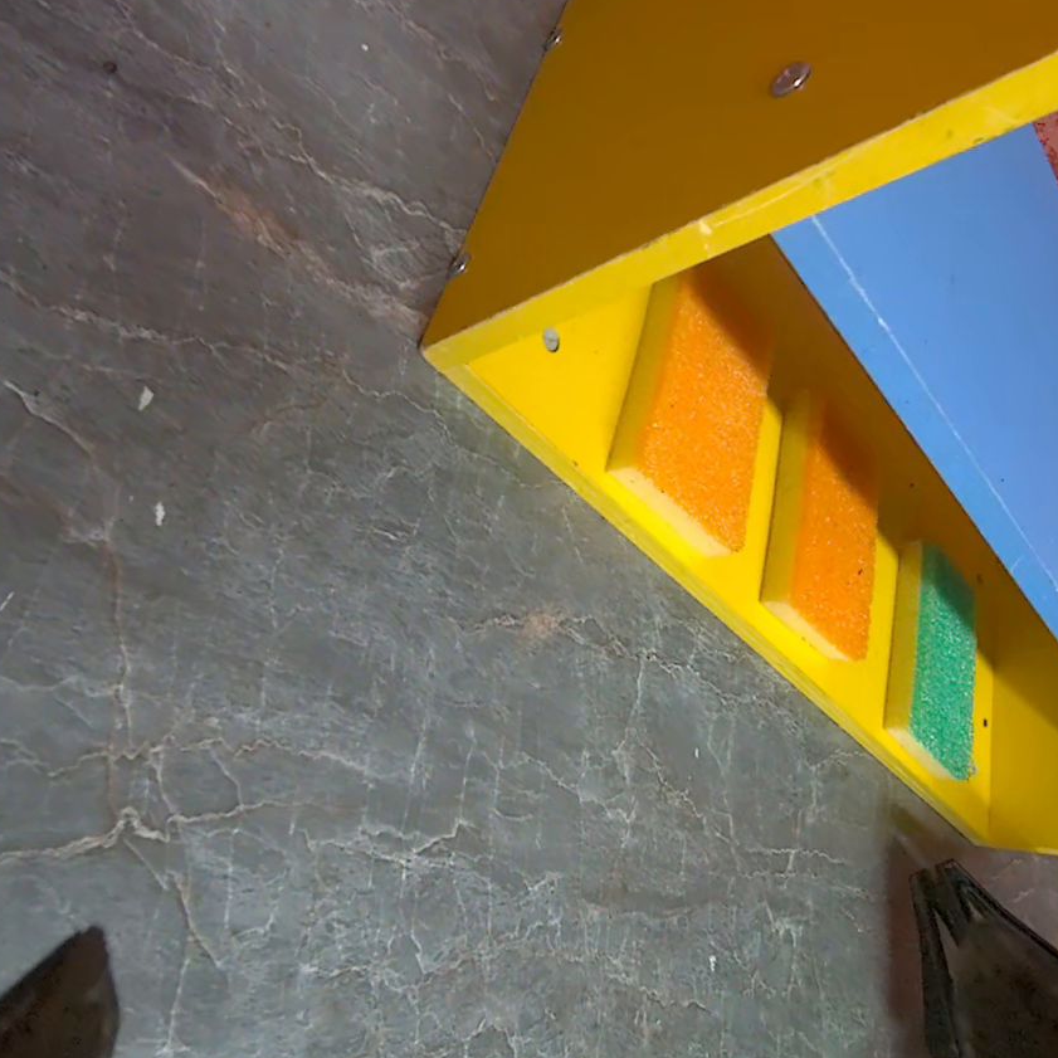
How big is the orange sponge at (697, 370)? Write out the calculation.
Physical size: about 11.0 cm
Endpoints: (672, 526), (713, 278)
Apparent size = sqrt((713 - 672)^2 + (526 - 278)^2) = 251 px
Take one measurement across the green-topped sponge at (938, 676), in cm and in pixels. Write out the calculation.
Physical size: about 11.4 cm
Endpoints: (932, 758), (948, 558)
Apparent size = sqrt((948 - 932)^2 + (758 - 558)^2) = 201 px
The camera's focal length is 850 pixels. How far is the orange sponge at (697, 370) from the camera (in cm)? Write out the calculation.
Distance = focal length * physical size / apparent size = 850 * 11.0 / 251 = 37.3 cm
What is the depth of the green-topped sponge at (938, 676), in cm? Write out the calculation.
Distance = focal length * physical size / apparent size = 850 * 11.4 / 201 = 48.2 cm
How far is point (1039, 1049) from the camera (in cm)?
8.0
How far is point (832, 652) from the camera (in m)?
0.423
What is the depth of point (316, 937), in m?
0.240
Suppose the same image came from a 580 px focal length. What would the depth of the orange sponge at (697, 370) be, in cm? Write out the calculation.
Distance = focal length * physical size / apparent size = 580 * 11.0 / 251 = 25.4 cm
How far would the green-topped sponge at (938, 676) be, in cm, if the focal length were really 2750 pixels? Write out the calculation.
Distance = focal length * physical size / apparent size = 2750 * 11.4 / 201 = 156.0 cm
